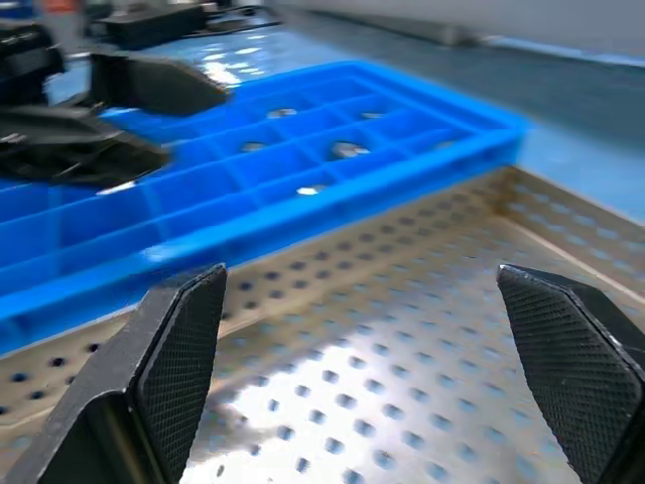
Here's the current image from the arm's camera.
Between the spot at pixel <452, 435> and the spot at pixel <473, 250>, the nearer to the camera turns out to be the spot at pixel <452, 435>.
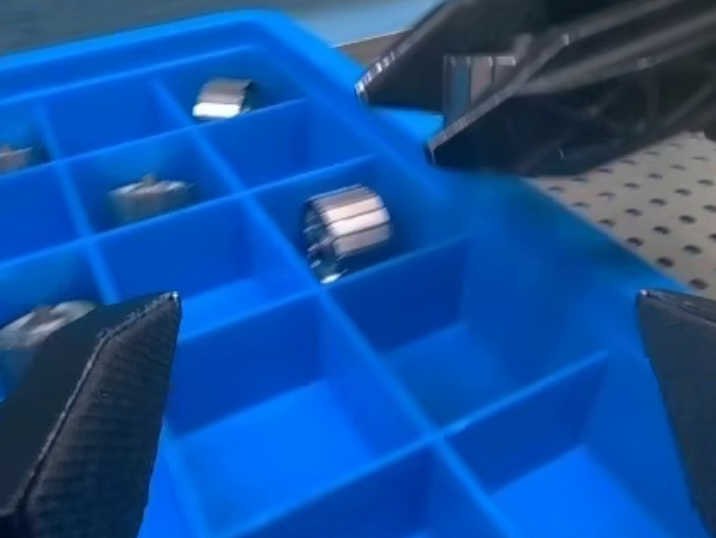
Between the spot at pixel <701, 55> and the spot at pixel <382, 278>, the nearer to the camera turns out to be the spot at pixel <701, 55>.
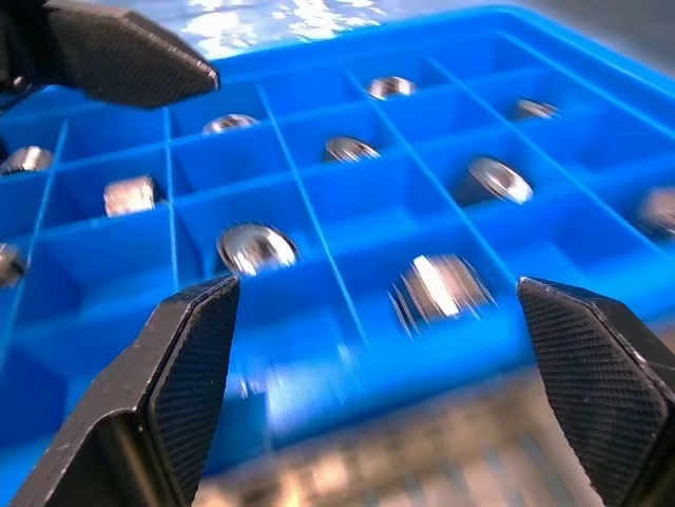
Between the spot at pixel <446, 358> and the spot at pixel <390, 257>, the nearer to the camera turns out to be the spot at pixel <446, 358>.
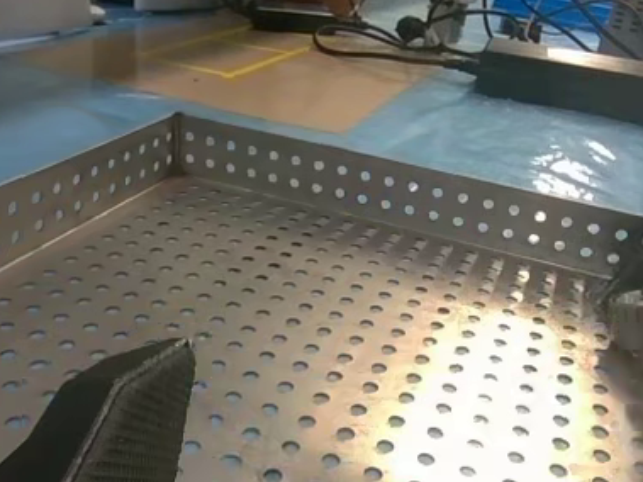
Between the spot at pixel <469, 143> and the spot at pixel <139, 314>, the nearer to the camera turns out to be the spot at pixel <139, 314>.
